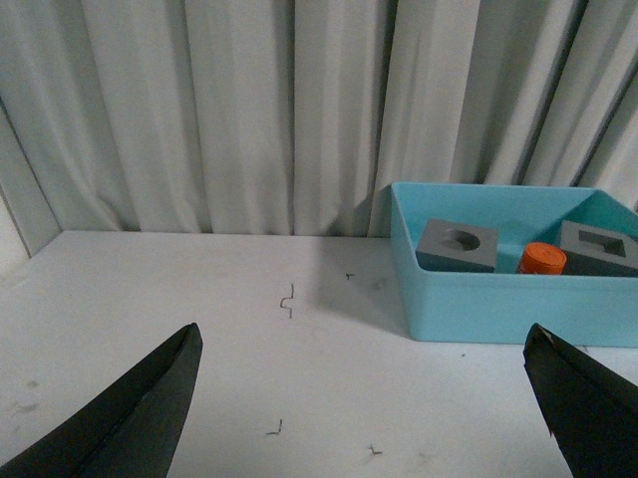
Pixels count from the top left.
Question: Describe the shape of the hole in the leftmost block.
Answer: The hole in the leftmost block is round.

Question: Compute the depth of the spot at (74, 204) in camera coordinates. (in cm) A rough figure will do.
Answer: 63 centimetres

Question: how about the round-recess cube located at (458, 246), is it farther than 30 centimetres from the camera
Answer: yes

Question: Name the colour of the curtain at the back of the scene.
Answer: The curtain is grey.

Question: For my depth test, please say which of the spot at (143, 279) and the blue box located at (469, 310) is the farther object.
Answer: the spot at (143, 279)

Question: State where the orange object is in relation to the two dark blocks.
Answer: The orange object is between the two dark blocks, inside the open bin.

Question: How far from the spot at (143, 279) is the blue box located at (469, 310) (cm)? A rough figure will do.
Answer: 43 centimetres

